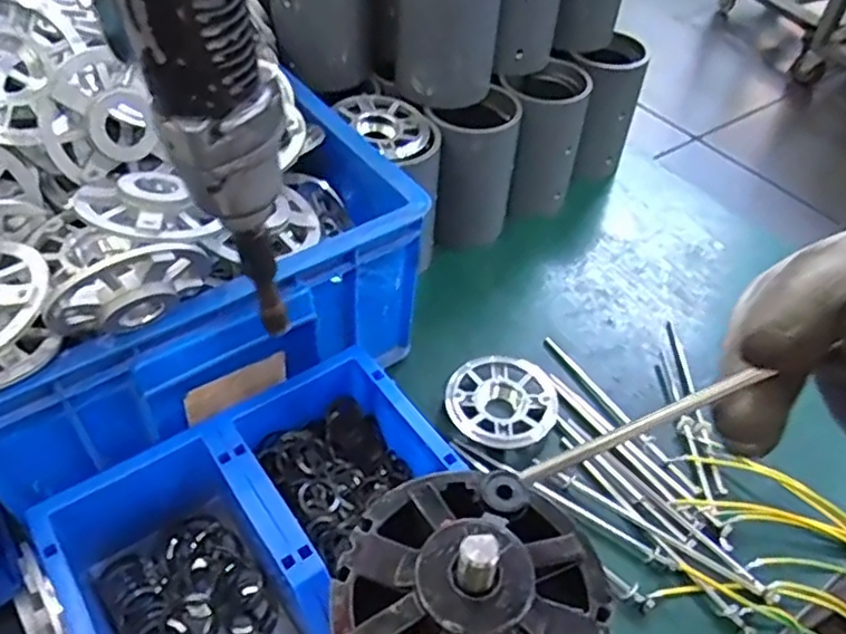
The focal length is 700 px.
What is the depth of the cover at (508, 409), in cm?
50.4
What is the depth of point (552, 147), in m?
0.595
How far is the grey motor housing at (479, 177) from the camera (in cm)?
60.2
